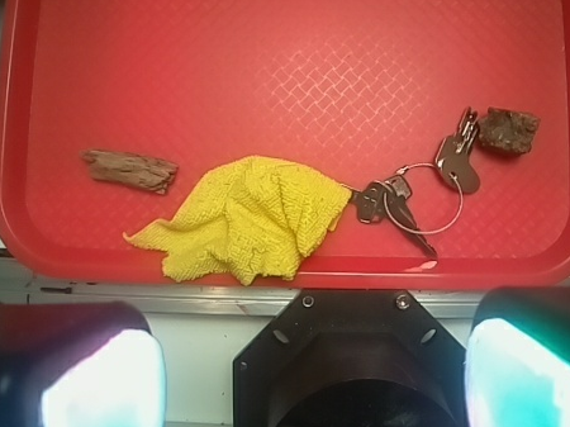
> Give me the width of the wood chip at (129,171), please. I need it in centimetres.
~2.2 centimetres
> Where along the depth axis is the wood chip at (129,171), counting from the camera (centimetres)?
~28.1 centimetres
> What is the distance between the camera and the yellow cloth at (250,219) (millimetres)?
~263 millimetres
